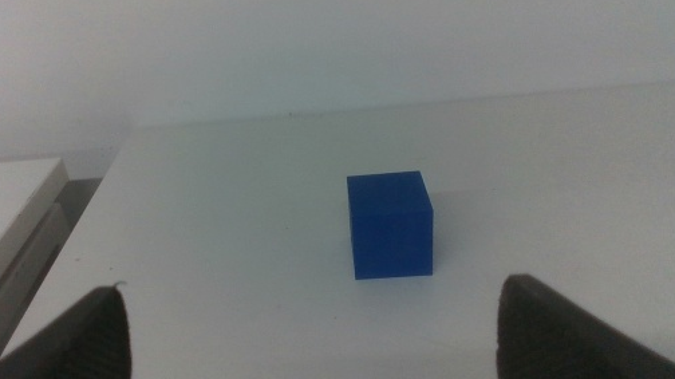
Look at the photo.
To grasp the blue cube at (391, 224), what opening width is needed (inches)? 2.0 in
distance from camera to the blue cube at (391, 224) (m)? 0.373 m
